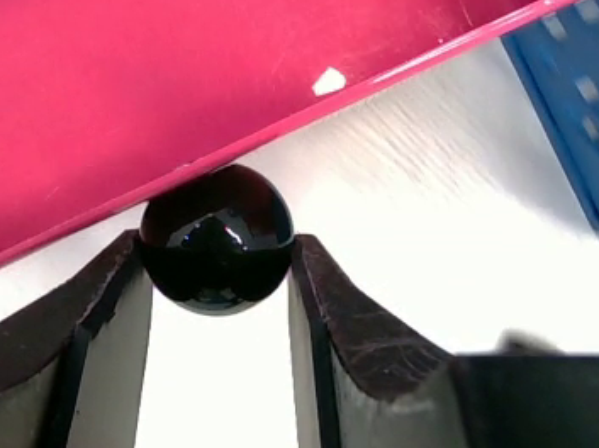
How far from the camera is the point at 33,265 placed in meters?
0.284

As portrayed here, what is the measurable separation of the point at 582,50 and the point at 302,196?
11.9 cm

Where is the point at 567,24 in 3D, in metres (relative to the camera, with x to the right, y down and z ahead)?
(0.088, -0.066, 0.221)

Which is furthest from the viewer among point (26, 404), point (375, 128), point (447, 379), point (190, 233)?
point (375, 128)

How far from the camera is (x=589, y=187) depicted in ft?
0.895

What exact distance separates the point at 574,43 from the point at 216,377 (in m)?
0.191

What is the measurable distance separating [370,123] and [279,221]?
0.497 ft

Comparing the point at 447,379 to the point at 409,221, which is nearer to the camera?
the point at 447,379

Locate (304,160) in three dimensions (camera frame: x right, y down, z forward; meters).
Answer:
(0.002, -0.027, 0.282)

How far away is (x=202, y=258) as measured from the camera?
13.1 centimetres

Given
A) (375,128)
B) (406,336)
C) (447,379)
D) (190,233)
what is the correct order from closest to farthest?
(447,379) < (406,336) < (190,233) < (375,128)

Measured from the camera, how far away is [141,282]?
0.442 ft

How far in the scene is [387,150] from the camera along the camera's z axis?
28.2 cm

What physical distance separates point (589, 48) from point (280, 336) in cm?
16.2

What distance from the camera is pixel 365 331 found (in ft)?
0.297

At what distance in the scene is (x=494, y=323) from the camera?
29.1 centimetres

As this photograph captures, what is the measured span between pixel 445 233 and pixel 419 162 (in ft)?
0.104

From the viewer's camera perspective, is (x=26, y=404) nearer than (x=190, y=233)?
Yes

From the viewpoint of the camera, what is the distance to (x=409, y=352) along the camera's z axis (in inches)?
3.28

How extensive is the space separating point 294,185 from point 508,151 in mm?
90

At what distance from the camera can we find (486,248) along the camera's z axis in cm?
28.7

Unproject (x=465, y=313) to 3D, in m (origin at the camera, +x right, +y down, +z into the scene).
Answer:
(0.069, 0.037, 0.290)

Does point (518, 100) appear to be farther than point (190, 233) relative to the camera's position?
Yes
